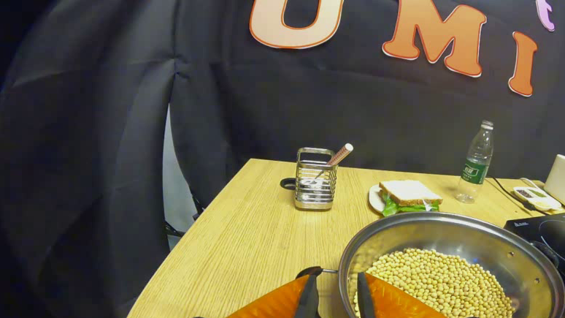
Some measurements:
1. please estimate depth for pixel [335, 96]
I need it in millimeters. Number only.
672
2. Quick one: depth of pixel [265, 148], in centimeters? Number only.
78.7
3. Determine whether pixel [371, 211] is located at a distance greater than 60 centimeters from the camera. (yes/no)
no
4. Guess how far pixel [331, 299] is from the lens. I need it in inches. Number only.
8.4
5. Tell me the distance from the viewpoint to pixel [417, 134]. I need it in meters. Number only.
0.645
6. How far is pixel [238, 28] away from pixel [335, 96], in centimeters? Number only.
42.0
